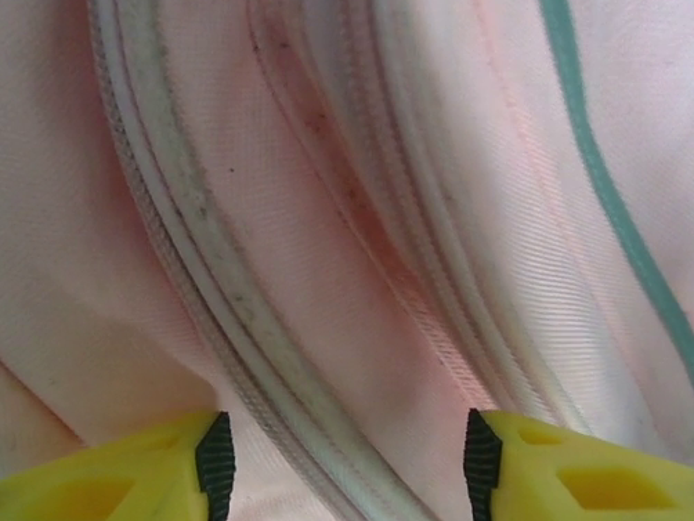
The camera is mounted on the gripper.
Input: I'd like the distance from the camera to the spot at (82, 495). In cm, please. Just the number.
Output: 7.0
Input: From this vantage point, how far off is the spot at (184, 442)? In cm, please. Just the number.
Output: 7.8
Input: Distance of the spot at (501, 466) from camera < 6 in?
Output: Yes
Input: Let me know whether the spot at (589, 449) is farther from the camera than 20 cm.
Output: No
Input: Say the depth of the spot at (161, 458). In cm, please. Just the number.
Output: 7.4
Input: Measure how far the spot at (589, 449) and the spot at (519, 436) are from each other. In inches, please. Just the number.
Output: 0.4
